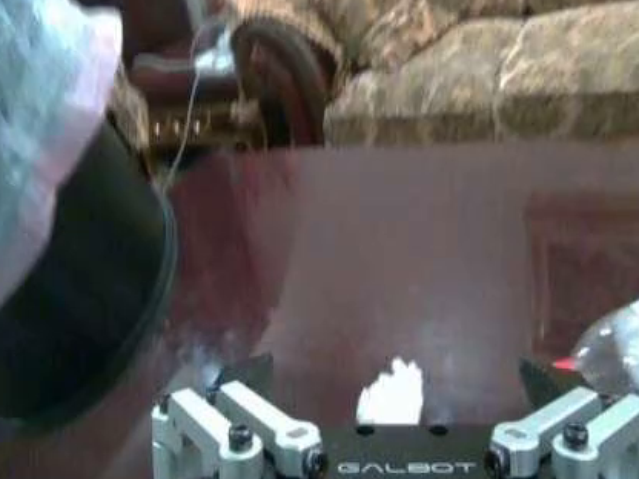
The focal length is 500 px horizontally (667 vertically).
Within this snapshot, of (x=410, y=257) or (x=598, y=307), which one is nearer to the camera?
(x=598, y=307)

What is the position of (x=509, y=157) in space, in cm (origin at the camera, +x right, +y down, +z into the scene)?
(35.2, -11.4, 89.1)

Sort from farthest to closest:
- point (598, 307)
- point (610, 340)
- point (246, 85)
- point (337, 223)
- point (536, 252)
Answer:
point (246, 85)
point (337, 223)
point (536, 252)
point (598, 307)
point (610, 340)

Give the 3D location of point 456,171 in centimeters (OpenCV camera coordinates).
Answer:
(25.9, -9.7, 91.4)

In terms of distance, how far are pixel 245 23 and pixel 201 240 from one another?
2.886ft

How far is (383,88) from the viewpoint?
1.522 m

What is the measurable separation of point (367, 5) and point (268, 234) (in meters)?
0.981

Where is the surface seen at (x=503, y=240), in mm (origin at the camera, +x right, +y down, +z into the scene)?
(273, 1, 719)

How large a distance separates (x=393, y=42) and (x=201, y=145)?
36.01 inches

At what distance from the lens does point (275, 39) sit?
1.633m

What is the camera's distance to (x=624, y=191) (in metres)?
0.726

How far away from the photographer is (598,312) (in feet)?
1.865

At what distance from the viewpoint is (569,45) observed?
4.359 feet

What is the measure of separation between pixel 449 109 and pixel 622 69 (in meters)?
0.444

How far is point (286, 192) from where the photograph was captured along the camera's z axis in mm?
1043

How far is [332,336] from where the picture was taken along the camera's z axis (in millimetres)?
680

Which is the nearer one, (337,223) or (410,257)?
(410,257)

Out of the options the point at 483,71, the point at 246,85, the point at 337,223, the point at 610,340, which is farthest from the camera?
the point at 246,85

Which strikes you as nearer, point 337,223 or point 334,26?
point 337,223

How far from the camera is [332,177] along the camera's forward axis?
3.400 ft

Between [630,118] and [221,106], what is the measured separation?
4.685ft

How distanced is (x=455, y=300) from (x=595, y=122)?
768 mm

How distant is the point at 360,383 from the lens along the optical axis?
1.977ft
